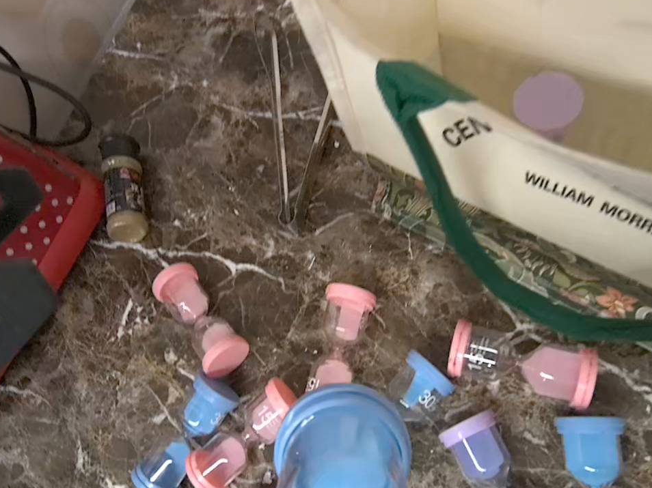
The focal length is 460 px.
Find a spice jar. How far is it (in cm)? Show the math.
Location: (124, 185)
Edges: (119, 133), (129, 242)
Apparent span = √((129 − 119)² + (242 − 133)²) = 109 px
Real span ≈ 11.3 cm
Depth = focal length × real span ÷ apparent span = 460 × 11.3 ÷ 109 = 47.7 cm
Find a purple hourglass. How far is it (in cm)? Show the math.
Location: (547, 102)
Edges: (522, 82), (575, 120)
Apparent span = √((575 − 522)² + (120 − 82)²) = 65 px
Real span ≈ 4.4 cm
Depth = focal length × real span ÷ apparent span = 460 × 4.4 ÷ 65 = 31.1 cm
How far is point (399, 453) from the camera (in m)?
0.139
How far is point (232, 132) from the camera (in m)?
0.501
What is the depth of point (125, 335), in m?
0.473
